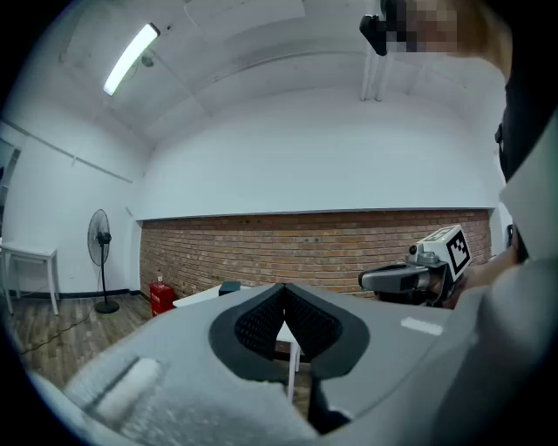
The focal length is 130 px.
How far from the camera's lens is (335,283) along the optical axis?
978mm

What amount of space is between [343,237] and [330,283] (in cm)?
40.0

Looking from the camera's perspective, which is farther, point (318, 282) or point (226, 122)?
point (226, 122)

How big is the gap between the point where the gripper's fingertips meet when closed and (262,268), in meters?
1.118

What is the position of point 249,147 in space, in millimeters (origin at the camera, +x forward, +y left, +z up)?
(1247, 313, 765)

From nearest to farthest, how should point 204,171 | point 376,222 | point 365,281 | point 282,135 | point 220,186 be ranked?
point 365,281, point 376,222, point 282,135, point 220,186, point 204,171

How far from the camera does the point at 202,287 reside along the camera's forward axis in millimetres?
1270

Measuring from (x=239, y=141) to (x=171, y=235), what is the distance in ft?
5.111

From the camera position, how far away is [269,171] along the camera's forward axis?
1.135 m

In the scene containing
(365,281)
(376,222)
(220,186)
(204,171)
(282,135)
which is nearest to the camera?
(365,281)

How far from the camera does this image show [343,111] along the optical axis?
1.018 m

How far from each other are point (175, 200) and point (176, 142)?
4.042ft

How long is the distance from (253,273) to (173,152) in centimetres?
233.1

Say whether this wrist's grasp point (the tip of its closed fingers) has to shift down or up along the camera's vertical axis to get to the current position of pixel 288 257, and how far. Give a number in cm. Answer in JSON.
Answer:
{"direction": "down", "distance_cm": 26.3}

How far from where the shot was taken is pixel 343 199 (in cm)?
94.5

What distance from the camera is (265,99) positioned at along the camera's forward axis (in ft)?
4.334

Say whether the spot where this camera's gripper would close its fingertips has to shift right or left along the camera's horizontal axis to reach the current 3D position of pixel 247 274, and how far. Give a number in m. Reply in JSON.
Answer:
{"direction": "left", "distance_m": 0.318}

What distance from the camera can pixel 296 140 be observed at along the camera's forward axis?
1.108m

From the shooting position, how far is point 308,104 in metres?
1.134

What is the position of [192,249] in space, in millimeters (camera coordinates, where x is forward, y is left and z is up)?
(1396, 1055, -344)

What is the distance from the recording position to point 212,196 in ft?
4.165

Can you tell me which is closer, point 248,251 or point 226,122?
point 248,251

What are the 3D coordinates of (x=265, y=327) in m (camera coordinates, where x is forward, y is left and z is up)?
(0.070, 0.009, -0.067)

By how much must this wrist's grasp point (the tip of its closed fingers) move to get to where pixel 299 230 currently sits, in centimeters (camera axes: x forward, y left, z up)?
(102.5, -16.2, -2.8)

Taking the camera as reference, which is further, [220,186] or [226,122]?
[226,122]

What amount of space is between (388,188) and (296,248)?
90.9cm

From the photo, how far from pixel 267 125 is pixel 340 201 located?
43.77 inches
